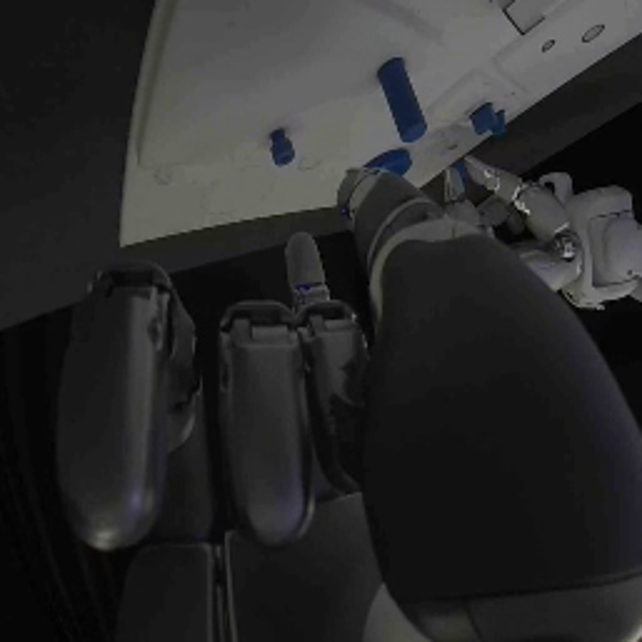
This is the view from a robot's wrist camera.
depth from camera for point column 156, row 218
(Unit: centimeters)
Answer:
23.8 cm
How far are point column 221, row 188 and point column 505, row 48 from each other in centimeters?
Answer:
23.2 cm
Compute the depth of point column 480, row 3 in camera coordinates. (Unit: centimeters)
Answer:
14.6 cm
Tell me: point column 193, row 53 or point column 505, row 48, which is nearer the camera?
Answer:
Point column 193, row 53
